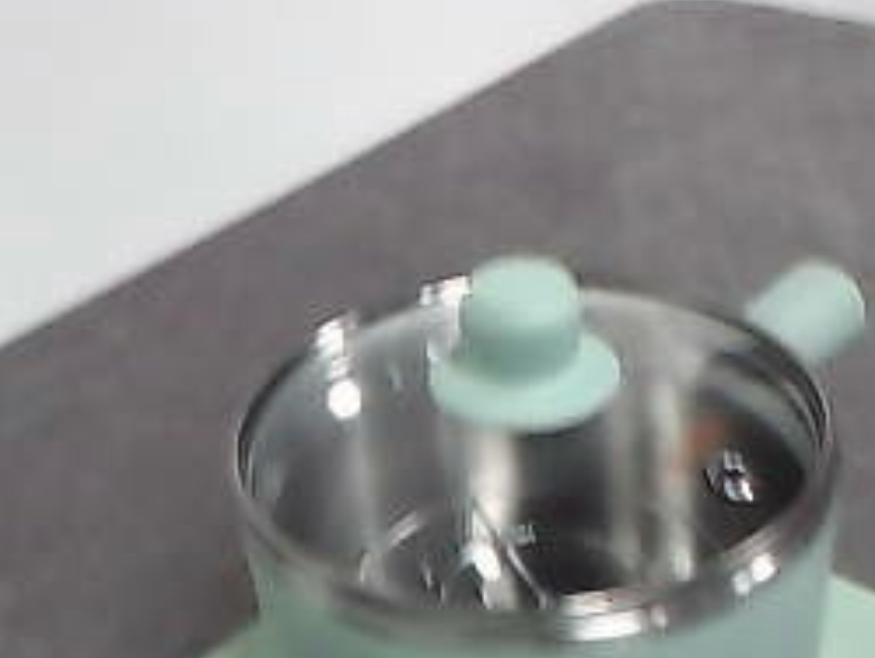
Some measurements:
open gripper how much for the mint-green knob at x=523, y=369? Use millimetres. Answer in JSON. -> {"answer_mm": 42}
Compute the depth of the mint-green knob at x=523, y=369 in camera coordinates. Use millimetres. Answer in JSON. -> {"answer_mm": 392}
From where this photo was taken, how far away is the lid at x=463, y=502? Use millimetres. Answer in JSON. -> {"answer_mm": 482}
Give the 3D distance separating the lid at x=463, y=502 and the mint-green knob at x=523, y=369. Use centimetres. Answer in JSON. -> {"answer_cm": 9.8}
